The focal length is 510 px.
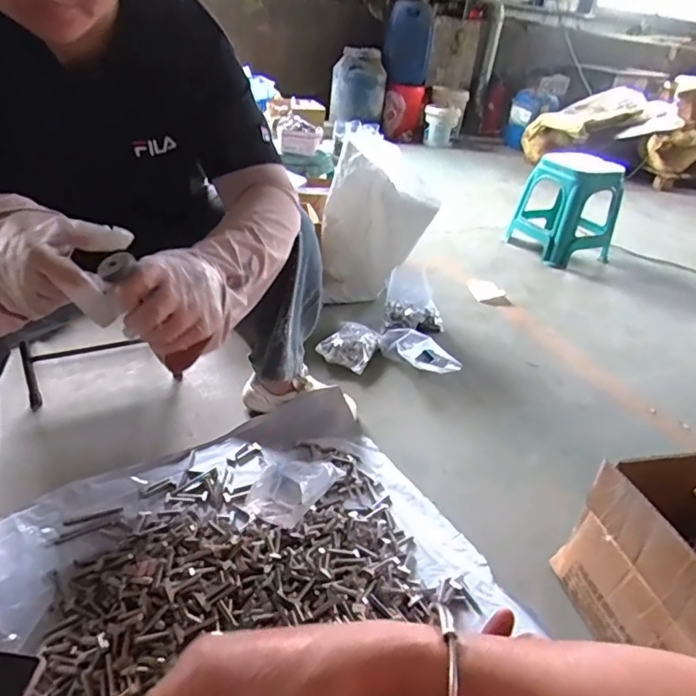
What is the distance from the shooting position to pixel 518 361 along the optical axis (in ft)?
4.897

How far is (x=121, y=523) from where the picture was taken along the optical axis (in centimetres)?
88.5

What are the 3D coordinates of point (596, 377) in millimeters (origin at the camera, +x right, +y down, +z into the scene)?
(715, 85, 1464)

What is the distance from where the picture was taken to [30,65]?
2.169ft

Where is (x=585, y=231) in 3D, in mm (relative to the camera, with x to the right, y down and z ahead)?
(1152, -563, 2470)

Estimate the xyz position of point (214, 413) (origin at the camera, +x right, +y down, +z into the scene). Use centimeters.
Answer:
(-30.6, 15.1, 116.8)

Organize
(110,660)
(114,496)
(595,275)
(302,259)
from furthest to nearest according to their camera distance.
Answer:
(595,275) > (114,496) > (302,259) > (110,660)

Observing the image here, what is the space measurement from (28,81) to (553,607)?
3.782 feet

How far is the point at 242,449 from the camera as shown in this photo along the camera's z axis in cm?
107.3

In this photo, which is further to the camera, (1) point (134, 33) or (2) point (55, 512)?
(2) point (55, 512)

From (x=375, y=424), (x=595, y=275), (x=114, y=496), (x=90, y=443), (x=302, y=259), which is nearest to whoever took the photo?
(x=302, y=259)

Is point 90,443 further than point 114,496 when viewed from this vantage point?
Yes

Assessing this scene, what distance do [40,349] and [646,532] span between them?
4.558 feet

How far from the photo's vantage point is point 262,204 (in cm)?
66.5

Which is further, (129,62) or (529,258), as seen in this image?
(529,258)

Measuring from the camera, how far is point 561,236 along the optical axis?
6.939ft

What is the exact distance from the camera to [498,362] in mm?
1483

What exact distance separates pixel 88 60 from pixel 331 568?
80.0 centimetres

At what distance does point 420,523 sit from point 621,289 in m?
1.650

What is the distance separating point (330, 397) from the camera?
1135 millimetres

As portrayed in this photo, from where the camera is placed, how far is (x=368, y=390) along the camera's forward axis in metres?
1.279

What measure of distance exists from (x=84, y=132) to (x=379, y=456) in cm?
79.5

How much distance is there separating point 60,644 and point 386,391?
2.670 feet
